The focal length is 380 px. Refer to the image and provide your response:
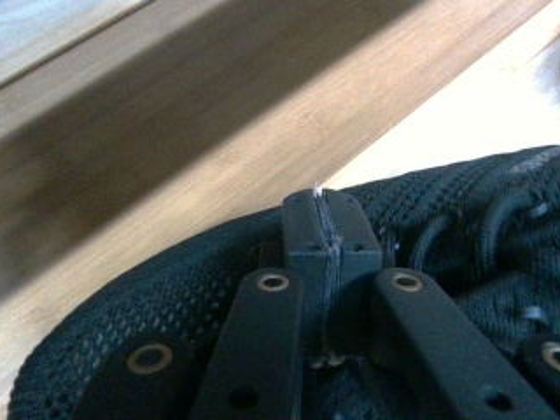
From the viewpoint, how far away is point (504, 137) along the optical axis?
0.219m

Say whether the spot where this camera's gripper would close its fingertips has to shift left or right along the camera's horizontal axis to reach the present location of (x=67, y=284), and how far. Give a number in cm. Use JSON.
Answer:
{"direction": "left", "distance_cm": 11.8}

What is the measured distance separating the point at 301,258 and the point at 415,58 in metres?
0.204

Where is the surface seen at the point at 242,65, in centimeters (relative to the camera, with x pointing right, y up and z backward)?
(-2.4, 9.2, -24.1)

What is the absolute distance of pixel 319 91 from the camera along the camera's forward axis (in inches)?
9.08

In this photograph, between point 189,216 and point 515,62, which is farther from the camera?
point 515,62

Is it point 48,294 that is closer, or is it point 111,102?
point 48,294

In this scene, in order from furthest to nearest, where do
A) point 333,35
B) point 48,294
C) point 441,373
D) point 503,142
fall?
point 333,35
point 503,142
point 48,294
point 441,373

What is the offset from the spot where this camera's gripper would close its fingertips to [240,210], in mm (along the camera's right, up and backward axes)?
(-31, 7, -89)

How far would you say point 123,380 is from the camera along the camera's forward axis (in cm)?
5.3

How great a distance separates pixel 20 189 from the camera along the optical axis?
215mm

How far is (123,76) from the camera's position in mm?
244

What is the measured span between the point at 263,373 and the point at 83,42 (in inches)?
10.99

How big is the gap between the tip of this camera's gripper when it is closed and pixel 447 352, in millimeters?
60

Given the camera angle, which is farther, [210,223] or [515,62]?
[515,62]

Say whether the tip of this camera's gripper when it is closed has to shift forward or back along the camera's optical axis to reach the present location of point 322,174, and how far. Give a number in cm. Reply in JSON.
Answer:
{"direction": "forward", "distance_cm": 9.5}

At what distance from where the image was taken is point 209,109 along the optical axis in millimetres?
229

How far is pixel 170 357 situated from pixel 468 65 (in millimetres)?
247

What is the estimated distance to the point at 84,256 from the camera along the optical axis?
198 mm

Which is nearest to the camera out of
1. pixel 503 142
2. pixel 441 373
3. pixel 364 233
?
pixel 441 373

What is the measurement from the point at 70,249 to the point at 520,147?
0.254m

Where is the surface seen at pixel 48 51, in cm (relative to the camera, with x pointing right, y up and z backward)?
(-15.7, 10.7, -25.5)

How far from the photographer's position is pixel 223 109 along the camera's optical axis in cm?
22.9

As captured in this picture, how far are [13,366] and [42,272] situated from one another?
1.78 inches

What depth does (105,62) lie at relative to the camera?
25.0cm

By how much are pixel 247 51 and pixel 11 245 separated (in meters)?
0.178

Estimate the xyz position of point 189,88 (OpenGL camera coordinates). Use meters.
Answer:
(-0.056, 0.076, -0.237)
